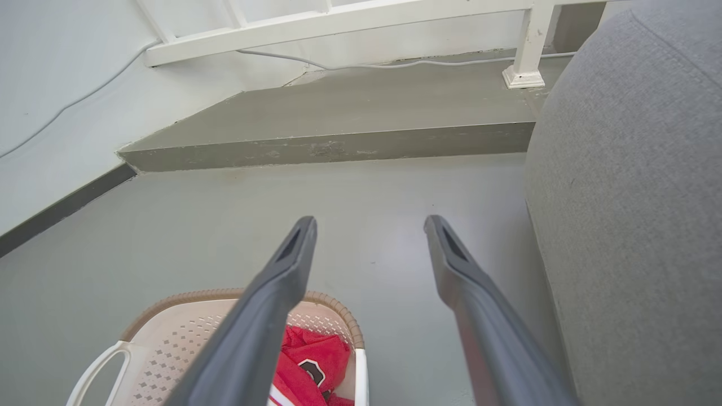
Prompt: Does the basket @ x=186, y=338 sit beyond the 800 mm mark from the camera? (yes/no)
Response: no

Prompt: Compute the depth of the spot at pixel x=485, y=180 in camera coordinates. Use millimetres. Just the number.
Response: 516

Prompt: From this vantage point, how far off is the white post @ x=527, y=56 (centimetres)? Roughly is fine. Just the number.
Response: 54

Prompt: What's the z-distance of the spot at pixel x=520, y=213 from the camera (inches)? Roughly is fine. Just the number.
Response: 18

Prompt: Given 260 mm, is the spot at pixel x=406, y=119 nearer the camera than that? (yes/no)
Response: no

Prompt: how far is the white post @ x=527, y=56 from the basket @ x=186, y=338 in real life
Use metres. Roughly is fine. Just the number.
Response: 0.74

